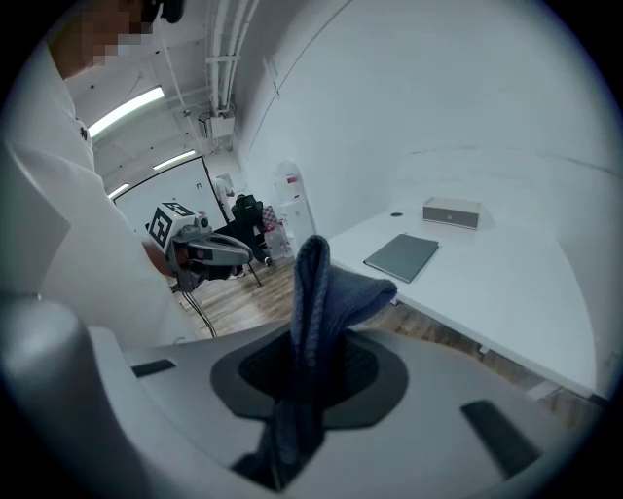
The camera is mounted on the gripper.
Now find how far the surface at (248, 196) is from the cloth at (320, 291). About 2.30 metres.
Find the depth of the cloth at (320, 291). About 0.09 metres.
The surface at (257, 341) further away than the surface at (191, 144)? No.
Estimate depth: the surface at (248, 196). About 2.04 metres.
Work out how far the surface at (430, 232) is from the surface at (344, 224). About 0.87 metres.
